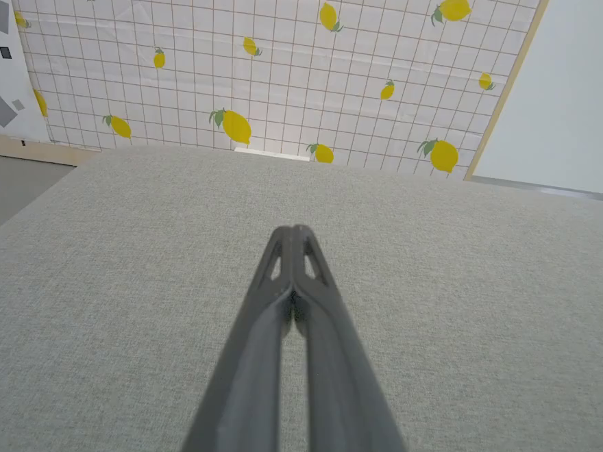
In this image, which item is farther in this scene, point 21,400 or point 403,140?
point 403,140

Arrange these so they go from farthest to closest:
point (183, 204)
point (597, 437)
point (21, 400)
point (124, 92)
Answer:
point (124, 92) > point (183, 204) > point (597, 437) > point (21, 400)

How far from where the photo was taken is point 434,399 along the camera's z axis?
20.3 cm

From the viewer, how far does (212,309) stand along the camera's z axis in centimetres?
23.4

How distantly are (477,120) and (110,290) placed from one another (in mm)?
968

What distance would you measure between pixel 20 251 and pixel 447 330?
337 mm

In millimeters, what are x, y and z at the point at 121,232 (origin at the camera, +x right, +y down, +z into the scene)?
(-160, 6, 290)

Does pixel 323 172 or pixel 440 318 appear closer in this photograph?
pixel 440 318

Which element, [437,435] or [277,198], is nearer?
[437,435]

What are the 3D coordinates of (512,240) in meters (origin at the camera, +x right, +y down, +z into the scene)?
(0.211, 0.014, 0.348)

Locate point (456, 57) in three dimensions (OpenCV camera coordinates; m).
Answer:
(0.380, -0.415, 0.826)

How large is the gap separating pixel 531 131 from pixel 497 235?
1.006 meters

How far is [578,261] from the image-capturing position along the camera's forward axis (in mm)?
329

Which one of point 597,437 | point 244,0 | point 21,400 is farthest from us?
point 244,0

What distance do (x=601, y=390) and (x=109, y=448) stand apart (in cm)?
29.4

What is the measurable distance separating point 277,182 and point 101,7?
773 millimetres

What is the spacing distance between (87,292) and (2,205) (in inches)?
36.26

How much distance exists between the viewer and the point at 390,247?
0.309 m

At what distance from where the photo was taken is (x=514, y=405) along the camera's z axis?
207mm

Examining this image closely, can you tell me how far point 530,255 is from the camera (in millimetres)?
330

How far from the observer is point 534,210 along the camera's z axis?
41.3cm

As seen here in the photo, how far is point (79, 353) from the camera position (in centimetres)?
19.8

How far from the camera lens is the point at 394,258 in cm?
29.7
